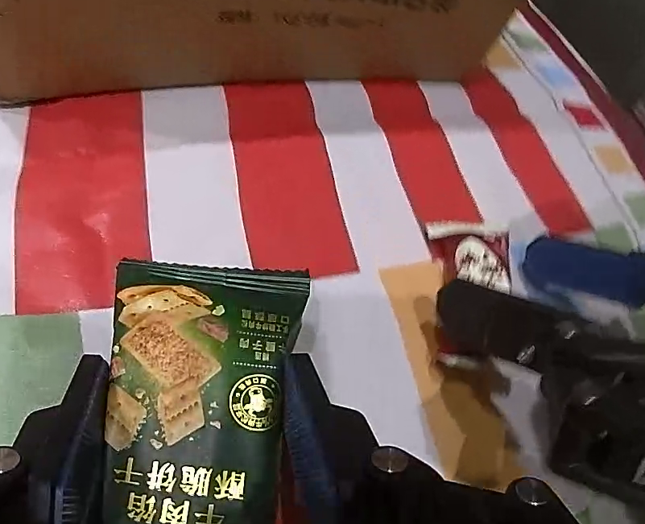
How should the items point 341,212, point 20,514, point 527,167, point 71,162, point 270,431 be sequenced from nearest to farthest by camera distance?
point 20,514 < point 270,431 < point 71,162 < point 341,212 < point 527,167

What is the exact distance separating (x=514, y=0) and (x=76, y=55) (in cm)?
19.1

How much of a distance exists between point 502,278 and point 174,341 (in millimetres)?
110

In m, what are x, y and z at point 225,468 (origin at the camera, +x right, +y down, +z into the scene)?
(-0.020, 0.047, 0.104)

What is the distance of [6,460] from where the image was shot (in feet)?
0.214

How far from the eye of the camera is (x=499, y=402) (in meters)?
0.161

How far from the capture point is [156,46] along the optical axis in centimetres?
15.4

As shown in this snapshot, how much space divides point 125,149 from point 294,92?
0.077 metres

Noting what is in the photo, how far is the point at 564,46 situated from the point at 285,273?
0.352 m

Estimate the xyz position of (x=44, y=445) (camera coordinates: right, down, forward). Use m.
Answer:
(-0.048, 0.034, 0.074)

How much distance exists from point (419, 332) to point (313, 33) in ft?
0.382

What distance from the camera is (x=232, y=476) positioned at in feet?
0.340

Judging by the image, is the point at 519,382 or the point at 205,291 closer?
the point at 205,291

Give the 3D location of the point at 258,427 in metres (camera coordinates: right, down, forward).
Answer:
(-0.013, 0.038, 0.109)

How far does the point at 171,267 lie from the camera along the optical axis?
0.403 ft

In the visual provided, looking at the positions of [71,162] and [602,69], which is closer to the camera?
[71,162]

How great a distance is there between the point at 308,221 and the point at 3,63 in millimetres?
118

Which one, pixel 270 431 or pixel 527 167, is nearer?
pixel 270 431

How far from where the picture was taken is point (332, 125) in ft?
0.643

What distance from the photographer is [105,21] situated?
0.135m

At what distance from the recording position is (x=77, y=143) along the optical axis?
0.152 metres

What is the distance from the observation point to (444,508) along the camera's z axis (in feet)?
0.234

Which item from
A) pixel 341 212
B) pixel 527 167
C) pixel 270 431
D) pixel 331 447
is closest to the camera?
pixel 331 447
